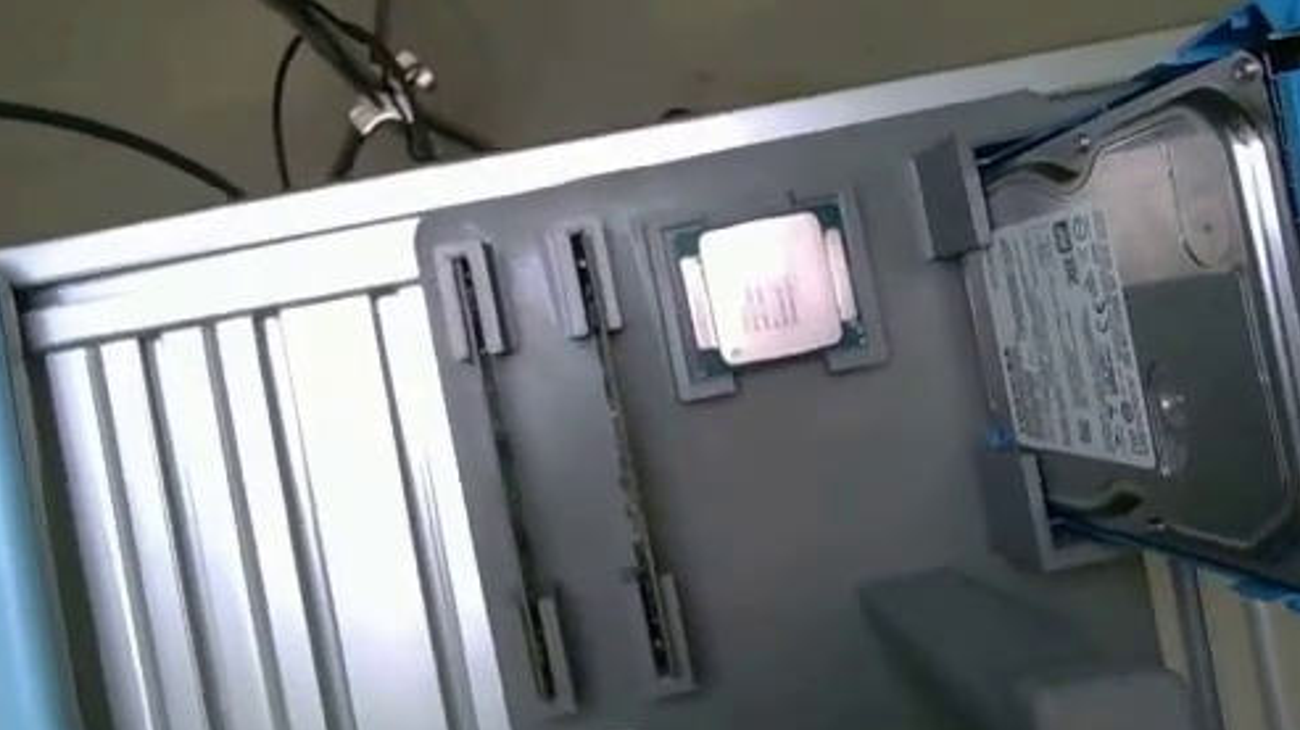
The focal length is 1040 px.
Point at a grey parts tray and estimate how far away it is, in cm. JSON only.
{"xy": [673, 586], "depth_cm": 31.2}
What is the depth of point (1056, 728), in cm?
19.2
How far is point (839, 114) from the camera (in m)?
0.333
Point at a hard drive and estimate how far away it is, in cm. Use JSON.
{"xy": [1148, 328], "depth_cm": 22.2}
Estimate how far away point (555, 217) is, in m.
0.330
